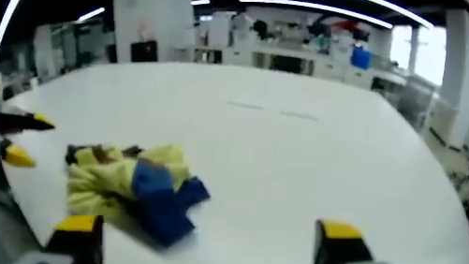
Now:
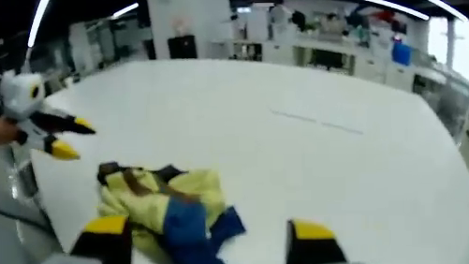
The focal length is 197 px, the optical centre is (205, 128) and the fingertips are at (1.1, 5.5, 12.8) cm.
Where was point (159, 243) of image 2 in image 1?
[127, 211]
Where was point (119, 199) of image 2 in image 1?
[88, 169]
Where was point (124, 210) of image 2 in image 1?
[92, 177]
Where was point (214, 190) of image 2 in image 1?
[178, 163]
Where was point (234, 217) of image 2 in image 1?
[198, 184]
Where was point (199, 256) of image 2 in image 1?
[168, 219]
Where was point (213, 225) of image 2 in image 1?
[179, 189]
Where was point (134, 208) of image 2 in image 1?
[102, 172]
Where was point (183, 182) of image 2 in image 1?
[148, 155]
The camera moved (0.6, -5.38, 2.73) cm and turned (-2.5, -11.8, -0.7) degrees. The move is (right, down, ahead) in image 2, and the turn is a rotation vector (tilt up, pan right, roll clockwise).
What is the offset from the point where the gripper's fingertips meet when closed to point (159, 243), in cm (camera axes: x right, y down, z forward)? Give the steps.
In image 1: (127, 211)
Lens distortion: too large to triangulate
Estimated depth ≈ 22.3 cm
Right of the camera ≈ -6.0 cm
Down from the camera ≈ 15.3 cm
Offset = (right, down, depth) - fingertips = (-6.0, 15.3, 22.3) - (1.1, 5.5, 12.8) = (-7.1, 9.8, 9.5) cm
Between the fingers? no
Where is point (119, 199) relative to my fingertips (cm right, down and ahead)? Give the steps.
In image 1: (88, 169)
Lens distortion: too large to triangulate
Estimated depth ≈ 24.5 cm
Right of the camera ≈ -12.1 cm
Down from the camera ≈ 10.0 cm
Offset = (right, down, depth) - fingertips = (-12.1, 10.0, 24.5) - (1.1, 5.5, 12.8) = (-13.2, 4.5, 11.7) cm
Between the fingers? no
